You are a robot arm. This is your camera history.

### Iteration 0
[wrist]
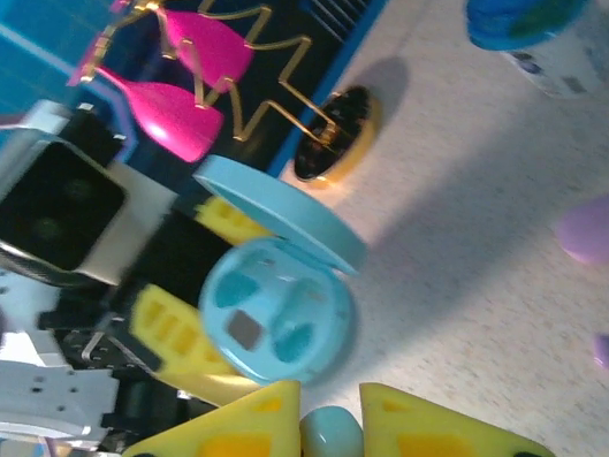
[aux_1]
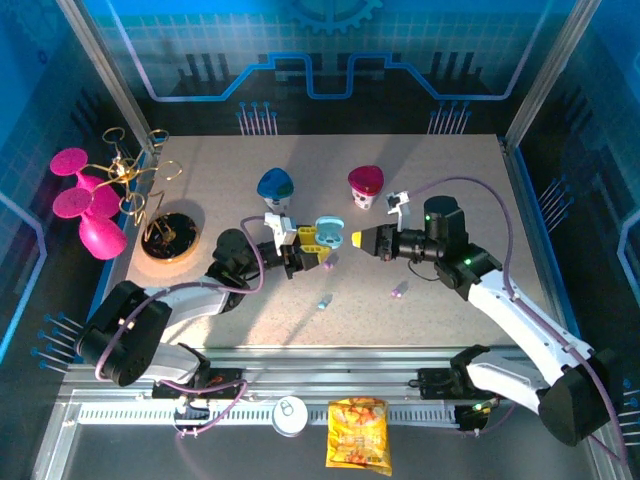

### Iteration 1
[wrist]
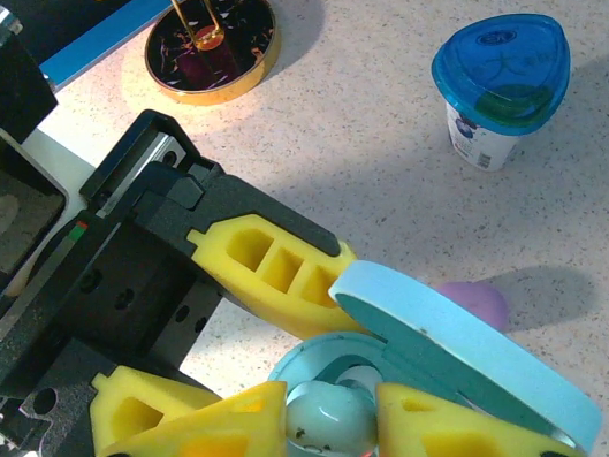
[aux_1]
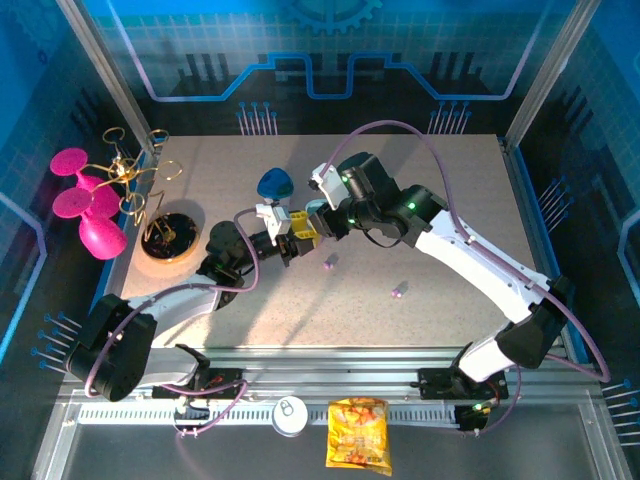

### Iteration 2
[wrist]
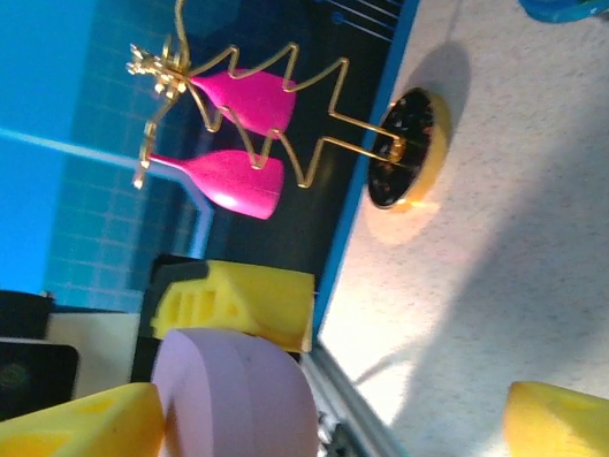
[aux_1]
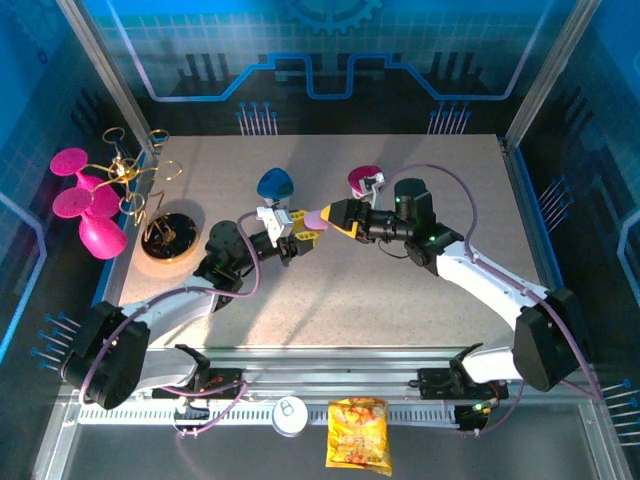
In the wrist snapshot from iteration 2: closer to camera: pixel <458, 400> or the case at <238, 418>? The case at <238, 418>.
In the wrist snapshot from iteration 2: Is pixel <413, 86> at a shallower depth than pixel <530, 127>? No.
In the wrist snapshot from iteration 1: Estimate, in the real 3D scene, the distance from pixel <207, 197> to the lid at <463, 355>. About 7.8 centimeters.
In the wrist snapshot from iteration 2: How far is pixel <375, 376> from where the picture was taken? About 52.9 centimeters.
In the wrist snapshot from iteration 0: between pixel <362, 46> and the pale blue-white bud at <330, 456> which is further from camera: Pixel <362, 46>.
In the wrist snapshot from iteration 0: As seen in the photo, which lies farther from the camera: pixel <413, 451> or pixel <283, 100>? Pixel <283, 100>.
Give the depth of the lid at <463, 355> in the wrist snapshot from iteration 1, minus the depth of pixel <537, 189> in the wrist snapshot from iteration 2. -29.2 centimeters.
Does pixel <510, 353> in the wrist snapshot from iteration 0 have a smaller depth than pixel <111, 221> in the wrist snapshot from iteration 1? No.
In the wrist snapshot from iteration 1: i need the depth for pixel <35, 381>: About 11.5 centimeters.
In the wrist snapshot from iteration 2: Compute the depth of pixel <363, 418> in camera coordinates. About 53.3 centimeters.
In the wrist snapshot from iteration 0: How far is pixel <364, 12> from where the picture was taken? About 78.2 centimeters.
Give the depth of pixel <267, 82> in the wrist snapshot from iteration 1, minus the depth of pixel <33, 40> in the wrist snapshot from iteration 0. -10.6 centimeters.
